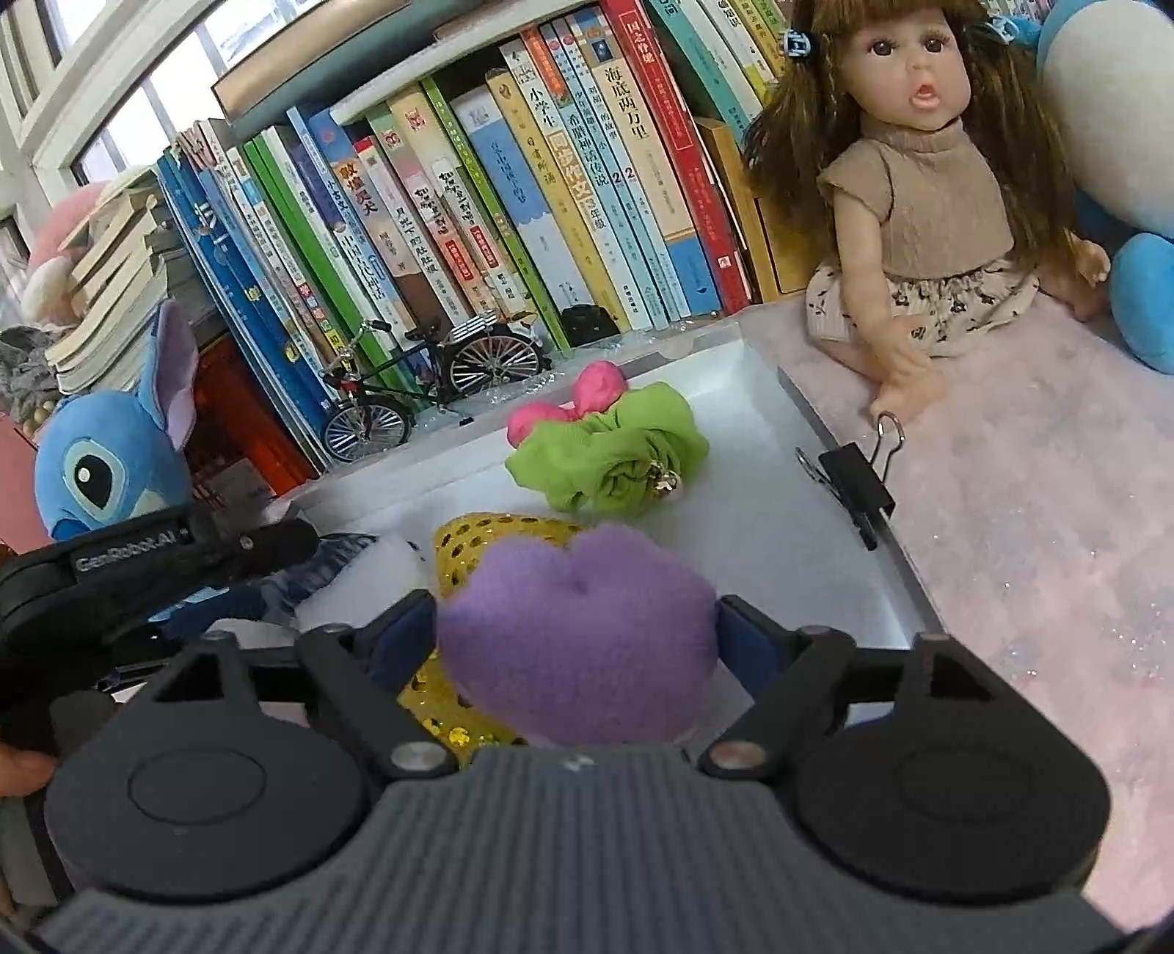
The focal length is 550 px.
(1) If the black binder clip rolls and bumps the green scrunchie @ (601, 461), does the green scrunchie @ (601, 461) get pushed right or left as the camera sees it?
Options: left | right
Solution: left
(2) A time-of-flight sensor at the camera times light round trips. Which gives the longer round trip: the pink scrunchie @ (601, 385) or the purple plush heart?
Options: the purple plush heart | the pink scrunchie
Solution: the pink scrunchie
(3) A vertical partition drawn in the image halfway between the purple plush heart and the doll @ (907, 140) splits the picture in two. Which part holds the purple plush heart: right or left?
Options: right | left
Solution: left
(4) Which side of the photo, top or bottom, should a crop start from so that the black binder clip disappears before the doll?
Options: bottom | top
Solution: bottom
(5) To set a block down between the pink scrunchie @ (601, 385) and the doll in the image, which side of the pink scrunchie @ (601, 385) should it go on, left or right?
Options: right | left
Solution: right
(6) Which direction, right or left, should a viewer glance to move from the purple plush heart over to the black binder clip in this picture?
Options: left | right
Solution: right
